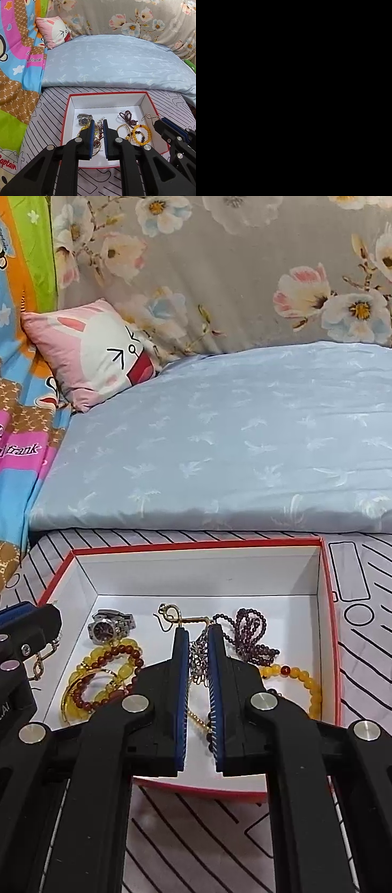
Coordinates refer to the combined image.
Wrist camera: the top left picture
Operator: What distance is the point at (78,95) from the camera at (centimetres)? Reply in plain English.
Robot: Along the camera's viewing axis, the point at (78,95) is 25.0 centimetres out.
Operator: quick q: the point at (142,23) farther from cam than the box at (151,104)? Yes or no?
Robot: Yes
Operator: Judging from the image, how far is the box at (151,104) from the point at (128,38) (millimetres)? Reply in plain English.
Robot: Going straight from the box at (151,104) to the point at (128,38) covers 890 millimetres.
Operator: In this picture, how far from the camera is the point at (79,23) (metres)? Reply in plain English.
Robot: The camera is separated from the point at (79,23) by 0.732 metres.
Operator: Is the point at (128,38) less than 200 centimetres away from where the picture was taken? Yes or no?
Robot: Yes
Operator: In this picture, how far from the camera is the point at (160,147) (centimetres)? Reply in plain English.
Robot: Measured from the camera, the point at (160,147) is 16.6 centimetres away.
